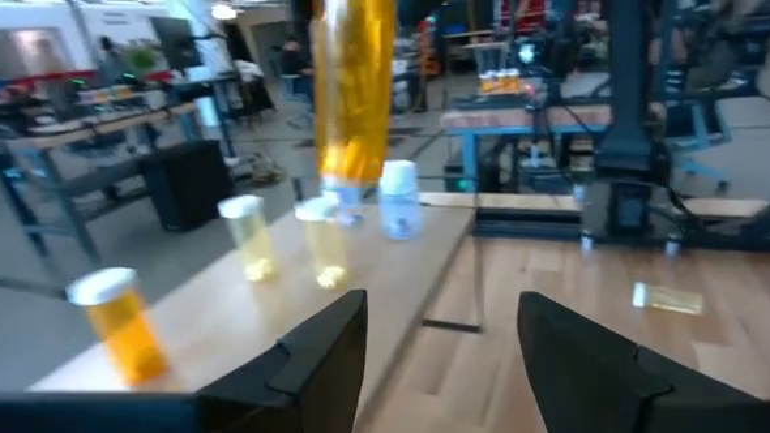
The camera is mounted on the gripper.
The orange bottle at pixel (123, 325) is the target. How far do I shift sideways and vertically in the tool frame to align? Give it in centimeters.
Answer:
left by 16.8, then down by 6.7
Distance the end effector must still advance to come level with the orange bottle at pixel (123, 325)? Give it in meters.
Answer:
0.101
